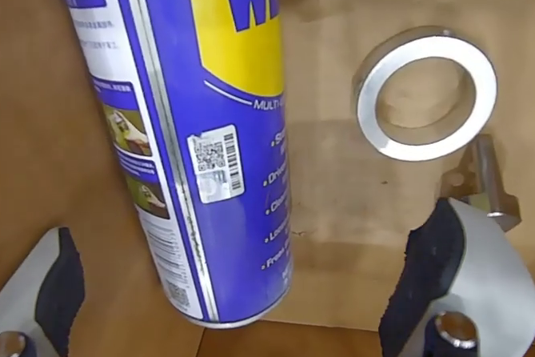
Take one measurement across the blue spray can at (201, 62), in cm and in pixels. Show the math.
Physical span ≈ 5.9 cm
Endpoints: (87, 69), (283, 57)
Span in pixels = √((283 - 87)² + (69 - 57)²) = 196 px
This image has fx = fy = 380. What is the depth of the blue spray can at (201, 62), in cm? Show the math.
Distance = focal length × physical span / span in pixels = 380 × 5.9 / 196 = 11.4 cm
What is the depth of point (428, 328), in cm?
7.5
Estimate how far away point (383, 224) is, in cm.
19.5
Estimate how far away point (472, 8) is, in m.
0.130
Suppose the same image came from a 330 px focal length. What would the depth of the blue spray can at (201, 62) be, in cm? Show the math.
Distance = focal length × physical span / span in pixels = 330 × 5.9 / 196 = 9.9 cm
